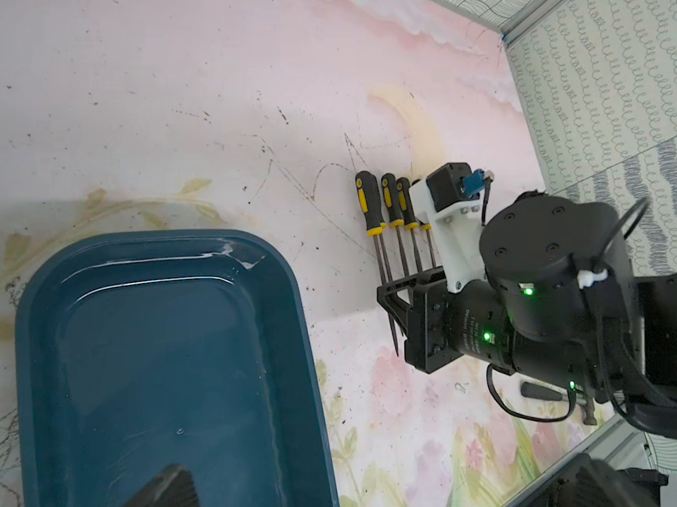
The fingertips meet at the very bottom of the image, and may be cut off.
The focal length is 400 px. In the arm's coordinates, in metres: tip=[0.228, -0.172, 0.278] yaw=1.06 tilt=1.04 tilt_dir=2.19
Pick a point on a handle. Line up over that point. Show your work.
Handle: pixel (388, 180)
Spot straight below the gripper: (171, 465)
Offset right in the image ≈ 0.175 m
Offset up in the image ≈ 0.289 m
Image right, in the arm's axes = (cos(yaw), sin(yaw)) = (cos(1.06), sin(1.06)) = (0.489, 0.872)
Image up, in the arm's axes = (-sin(yaw), cos(yaw)) = (-0.872, 0.489)
Move = offset right × image right + offset up × image up = 0.175 × (0.489, 0.872) + 0.289 × (-0.872, 0.489) = (-0.166, 0.294) m
Goal = tip + move = (0.228, -0.172) + (-0.166, 0.294) = (0.062, 0.122) m
Length of the move = √((-0.166)² + 0.294²) = 0.338 m
Lined up before moving (within 0.02 m)? 0.338 ≥ 0.02, so no
